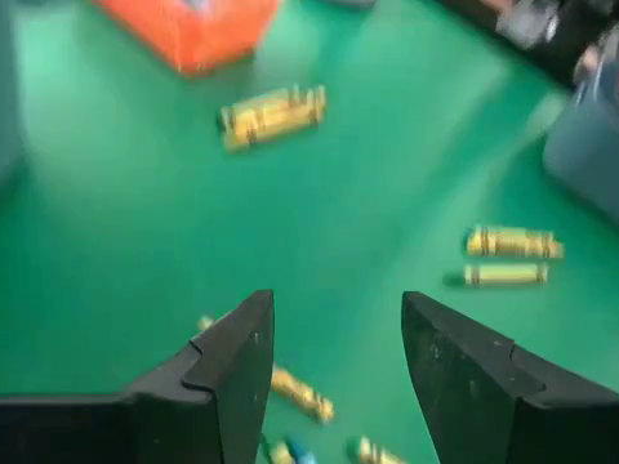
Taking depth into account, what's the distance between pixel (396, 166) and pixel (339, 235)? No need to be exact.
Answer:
9 cm
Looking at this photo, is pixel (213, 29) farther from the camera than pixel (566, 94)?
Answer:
no
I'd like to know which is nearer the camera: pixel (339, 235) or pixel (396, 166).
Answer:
pixel (339, 235)
